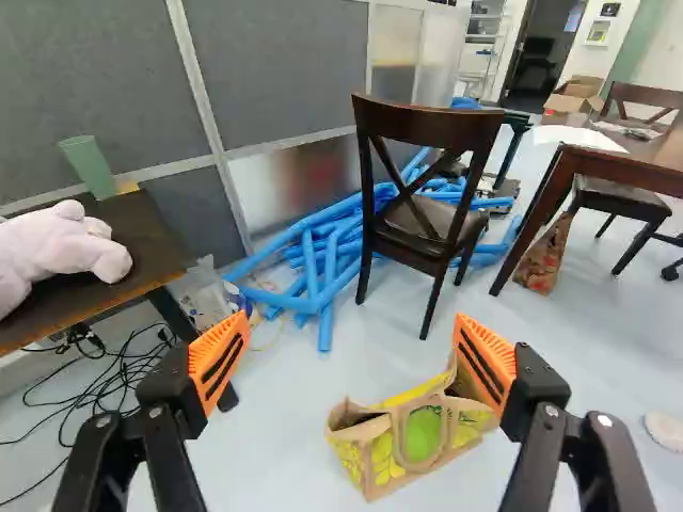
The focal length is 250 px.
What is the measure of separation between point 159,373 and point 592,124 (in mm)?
1714

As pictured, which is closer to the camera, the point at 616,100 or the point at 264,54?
the point at 264,54

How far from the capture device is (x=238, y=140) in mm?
1052

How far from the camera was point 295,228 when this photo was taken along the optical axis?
1.422 metres

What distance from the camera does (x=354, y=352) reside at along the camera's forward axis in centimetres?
110.6

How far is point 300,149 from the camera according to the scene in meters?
1.265

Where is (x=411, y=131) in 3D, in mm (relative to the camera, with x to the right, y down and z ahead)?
(145, -324, 613)

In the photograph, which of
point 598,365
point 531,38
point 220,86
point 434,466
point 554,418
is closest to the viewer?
point 554,418

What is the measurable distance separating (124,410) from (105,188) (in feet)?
2.570

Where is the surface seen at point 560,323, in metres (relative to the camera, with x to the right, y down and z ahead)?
(1.025, 0.282, 1.234)

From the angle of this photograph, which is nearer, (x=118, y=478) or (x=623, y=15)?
(x=118, y=478)

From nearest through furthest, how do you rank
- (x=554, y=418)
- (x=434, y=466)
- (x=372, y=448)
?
(x=554, y=418), (x=372, y=448), (x=434, y=466)

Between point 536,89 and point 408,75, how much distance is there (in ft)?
20.250

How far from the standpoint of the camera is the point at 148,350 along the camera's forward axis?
1095mm

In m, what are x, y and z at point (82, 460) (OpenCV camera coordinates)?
(-0.095, 0.069, 0.086)

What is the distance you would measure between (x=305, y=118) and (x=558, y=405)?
1368 mm

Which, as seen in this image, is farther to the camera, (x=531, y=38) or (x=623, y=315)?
(x=531, y=38)

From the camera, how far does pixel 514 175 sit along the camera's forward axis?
2.592 metres

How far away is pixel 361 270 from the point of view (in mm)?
1186

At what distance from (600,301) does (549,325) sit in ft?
1.328

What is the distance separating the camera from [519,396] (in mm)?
112

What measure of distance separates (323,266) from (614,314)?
1513 mm

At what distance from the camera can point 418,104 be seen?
1693 mm
